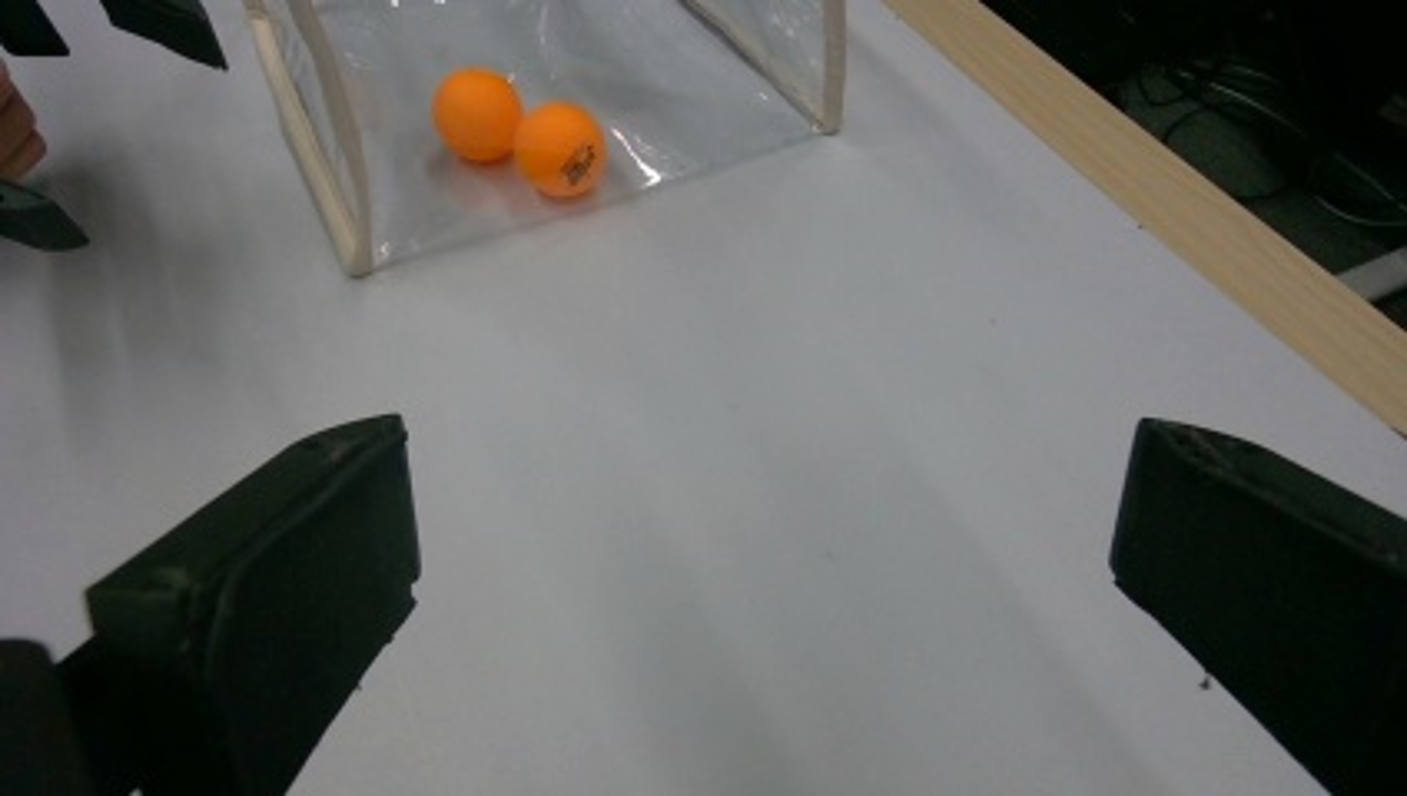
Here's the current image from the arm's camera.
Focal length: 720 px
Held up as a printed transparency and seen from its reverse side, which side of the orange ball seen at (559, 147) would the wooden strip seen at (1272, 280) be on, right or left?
left
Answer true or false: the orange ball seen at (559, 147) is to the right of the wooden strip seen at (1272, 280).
false
